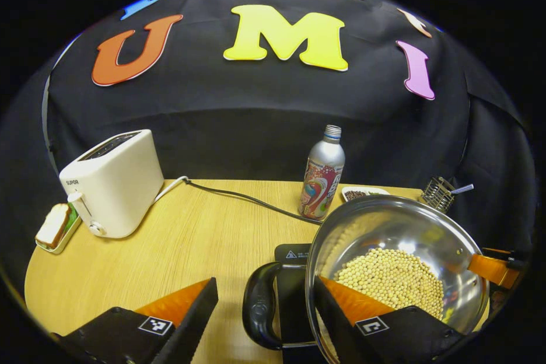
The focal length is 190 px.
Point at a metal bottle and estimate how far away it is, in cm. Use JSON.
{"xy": [322, 181], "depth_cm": 28.6}
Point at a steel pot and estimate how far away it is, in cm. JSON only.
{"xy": [399, 216], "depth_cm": 22.1}
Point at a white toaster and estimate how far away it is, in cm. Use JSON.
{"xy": [111, 181], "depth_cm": 20.6}
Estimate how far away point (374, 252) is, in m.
0.22
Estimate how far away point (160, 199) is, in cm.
36.1
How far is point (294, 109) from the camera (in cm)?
44.6
